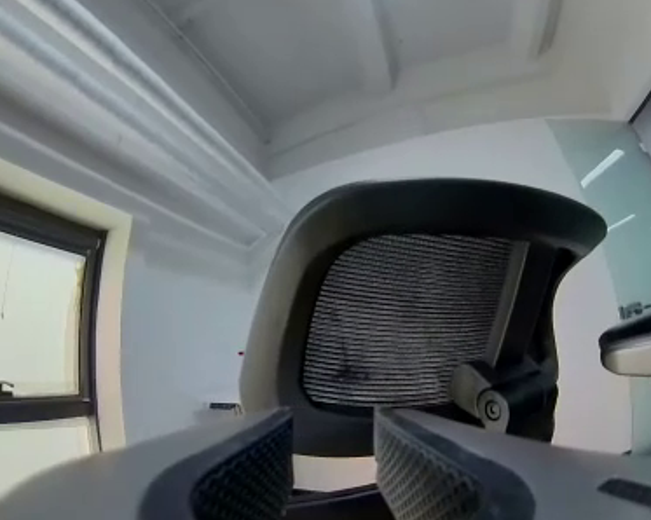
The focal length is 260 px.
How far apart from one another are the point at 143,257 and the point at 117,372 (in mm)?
562

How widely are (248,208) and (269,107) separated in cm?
124.0

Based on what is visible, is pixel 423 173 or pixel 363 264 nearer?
pixel 363 264

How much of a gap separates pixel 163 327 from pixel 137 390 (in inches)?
13.25

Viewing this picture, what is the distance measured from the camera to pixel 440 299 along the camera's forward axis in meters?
0.151

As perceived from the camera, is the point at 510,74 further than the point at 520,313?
Yes

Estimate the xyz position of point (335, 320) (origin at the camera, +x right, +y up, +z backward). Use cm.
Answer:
(0.6, -3.7, -15.7)

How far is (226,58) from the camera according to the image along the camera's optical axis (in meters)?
1.722

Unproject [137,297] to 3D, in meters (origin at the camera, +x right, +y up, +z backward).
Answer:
(-0.891, -0.163, -1.085)

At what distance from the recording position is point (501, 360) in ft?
0.467

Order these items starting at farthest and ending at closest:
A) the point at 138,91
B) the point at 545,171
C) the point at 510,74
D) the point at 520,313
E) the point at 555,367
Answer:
1. the point at 510,74
2. the point at 545,171
3. the point at 138,91
4. the point at 555,367
5. the point at 520,313

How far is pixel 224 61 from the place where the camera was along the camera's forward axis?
174.2cm

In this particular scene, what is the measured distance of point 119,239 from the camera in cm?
113.2

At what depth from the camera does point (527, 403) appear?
0.126 m

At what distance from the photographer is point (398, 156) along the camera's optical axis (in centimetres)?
186.2

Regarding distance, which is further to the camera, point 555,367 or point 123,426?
point 123,426

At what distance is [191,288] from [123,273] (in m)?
0.437

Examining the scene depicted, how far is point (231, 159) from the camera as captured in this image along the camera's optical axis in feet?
3.977

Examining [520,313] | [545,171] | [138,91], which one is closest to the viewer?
[520,313]

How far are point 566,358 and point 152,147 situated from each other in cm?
239.0

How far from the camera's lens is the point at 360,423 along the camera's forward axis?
148 millimetres

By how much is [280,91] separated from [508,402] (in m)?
2.606

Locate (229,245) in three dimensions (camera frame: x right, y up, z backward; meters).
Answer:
(-0.710, 0.116, -1.892)
